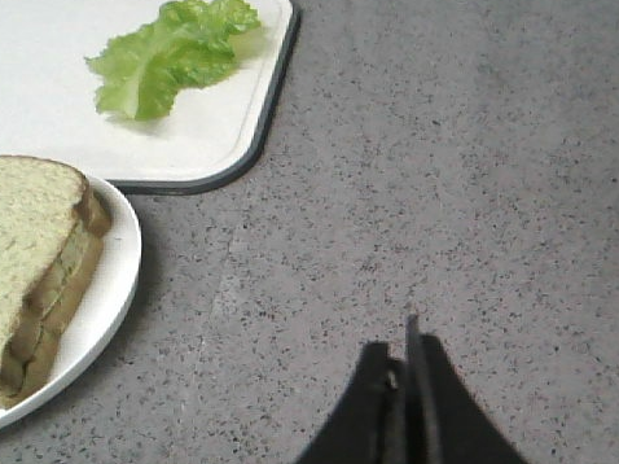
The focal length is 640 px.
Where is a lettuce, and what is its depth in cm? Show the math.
Location: (183, 51)
Endpoints: (95, 103), (249, 6)
Size in pixels = √((249 − 95)² + (103 − 6)²) = 182 px
True size ≈ 13.9 cm
Depth = focal length × true size / size in pixels = 640 × 13.9 / 182 = 48.9 cm
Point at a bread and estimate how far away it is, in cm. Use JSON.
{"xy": [45, 222], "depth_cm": 34.8}
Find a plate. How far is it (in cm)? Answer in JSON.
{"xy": [105, 301], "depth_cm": 35.1}
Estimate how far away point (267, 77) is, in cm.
48.2
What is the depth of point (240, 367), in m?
0.331
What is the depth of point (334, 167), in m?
0.425
